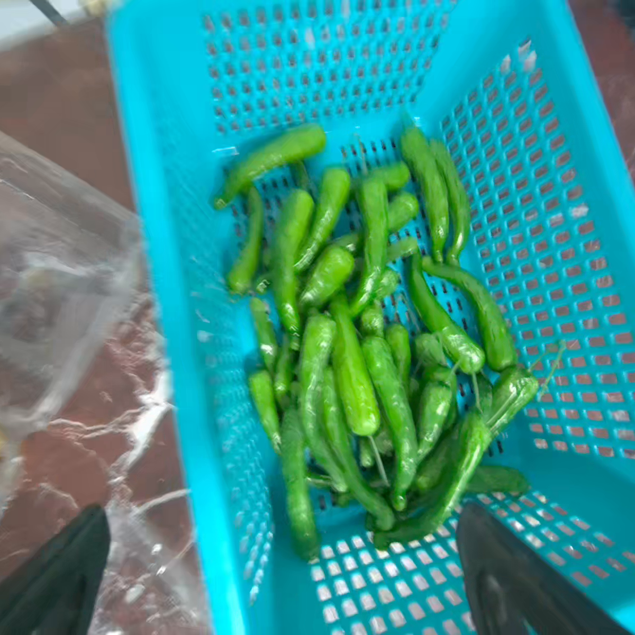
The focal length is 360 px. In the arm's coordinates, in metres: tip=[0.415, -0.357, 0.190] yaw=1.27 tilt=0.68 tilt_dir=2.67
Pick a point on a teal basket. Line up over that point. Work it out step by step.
Teal basket: pixel (632, 512)
Where the gripper would land: (252, 446)
Error right in the image ~ 0.213 m
Error up in the image ~ -0.032 m
Image right, in the arm's axes = (cos(yaw), sin(yaw)) = (cos(1.27), sin(1.27)) = (0.296, 0.955)
Image up, in the arm's axes = (-sin(yaw), cos(yaw)) = (-0.955, 0.296)
Move = error right * image right + error up * image up = 0.213 * (0.296, 0.955) + (-0.032) * (-0.955, 0.296) = (0.094, 0.194) m
Target = tip + move = (0.415, -0.357) + (0.094, 0.194) = (0.509, -0.163) m
Length of the move = sqrt(0.094**2 + 0.194**2) = 0.216 m
Lined up before moving (within 0.02 m)? 0.216 >= 0.02, so no
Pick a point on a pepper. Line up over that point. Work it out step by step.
Pepper: pixel (300, 142)
Where the gripper would land: (252, 446)
Error right in the image ~ 0.036 m
Error up in the image ~ 0.214 m
Image right, in the arm's axes = (cos(yaw), sin(yaw)) = (cos(1.27), sin(1.27)) = (0.296, 0.955)
Image up, in the arm's axes = (-sin(yaw), cos(yaw)) = (-0.955, 0.296)
Move = error right * image right + error up * image up = 0.036 * (0.296, 0.955) + 0.214 * (-0.955, 0.296) = (-0.194, 0.098) m
Target = tip + move = (0.415, -0.357) + (-0.194, 0.098) = (0.221, -0.259) m
Length of the move = sqrt((-0.194)**2 + 0.098**2) = 0.217 m
Lined up before moving (within 0.02 m)? 0.217 >= 0.02, so no
